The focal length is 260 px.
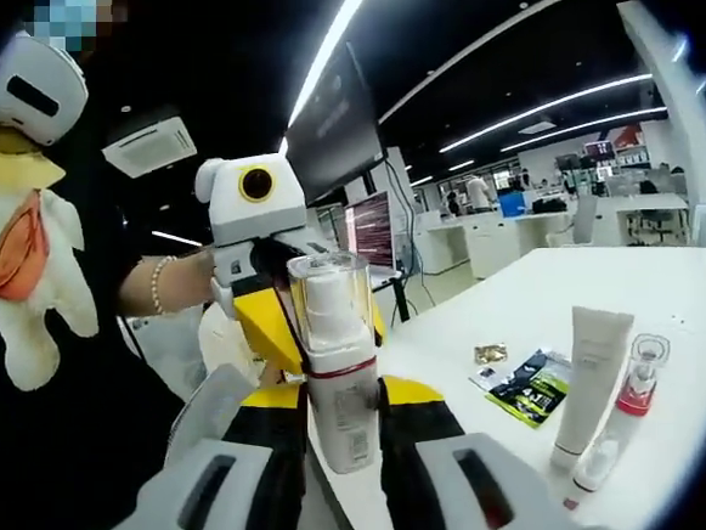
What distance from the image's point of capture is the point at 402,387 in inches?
3.76

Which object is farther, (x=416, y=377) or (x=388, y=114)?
(x=388, y=114)

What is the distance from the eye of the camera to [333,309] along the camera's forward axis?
89 mm

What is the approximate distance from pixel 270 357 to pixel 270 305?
2.4 cm

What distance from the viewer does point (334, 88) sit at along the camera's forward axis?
60.3 cm

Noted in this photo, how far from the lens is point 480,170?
17.715ft

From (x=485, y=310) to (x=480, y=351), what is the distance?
20.6cm

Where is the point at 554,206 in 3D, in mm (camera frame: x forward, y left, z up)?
(1934, -2019, 592)

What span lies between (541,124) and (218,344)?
6.673 m

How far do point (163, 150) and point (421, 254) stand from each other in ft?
12.927

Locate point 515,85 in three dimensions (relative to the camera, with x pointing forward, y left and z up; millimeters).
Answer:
(2680, -2592, 2813)

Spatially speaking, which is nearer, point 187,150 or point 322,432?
point 322,432

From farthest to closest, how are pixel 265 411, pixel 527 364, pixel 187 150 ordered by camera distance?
pixel 187 150, pixel 527 364, pixel 265 411

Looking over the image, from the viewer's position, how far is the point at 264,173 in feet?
0.569

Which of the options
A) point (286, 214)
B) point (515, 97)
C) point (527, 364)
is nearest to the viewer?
point (286, 214)

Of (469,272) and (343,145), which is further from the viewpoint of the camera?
(469,272)

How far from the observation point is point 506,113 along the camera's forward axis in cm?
367.0

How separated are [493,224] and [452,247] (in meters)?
1.370

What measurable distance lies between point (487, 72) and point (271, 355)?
4.056 m

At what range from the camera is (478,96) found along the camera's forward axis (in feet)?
10.322

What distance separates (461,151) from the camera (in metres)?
5.279

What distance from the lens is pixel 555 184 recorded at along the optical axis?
4037 mm

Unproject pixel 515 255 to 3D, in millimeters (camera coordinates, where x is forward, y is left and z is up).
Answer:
(2388, -1767, 104)
